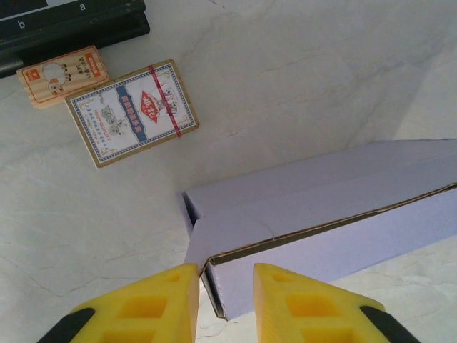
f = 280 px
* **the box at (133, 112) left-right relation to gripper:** left
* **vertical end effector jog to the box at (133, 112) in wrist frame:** up by 0.019m
